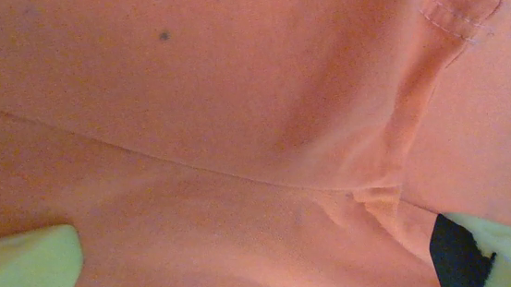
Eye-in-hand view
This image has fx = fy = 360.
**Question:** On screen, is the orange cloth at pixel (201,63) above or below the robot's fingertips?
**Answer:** Above

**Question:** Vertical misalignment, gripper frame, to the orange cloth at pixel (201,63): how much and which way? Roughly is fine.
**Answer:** 37 millimetres up

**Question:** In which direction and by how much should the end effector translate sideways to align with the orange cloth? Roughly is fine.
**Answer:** 14 millimetres left

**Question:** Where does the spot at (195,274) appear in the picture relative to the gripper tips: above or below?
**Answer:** Below

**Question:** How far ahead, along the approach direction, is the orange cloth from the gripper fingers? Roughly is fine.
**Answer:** Approx. 26 millimetres

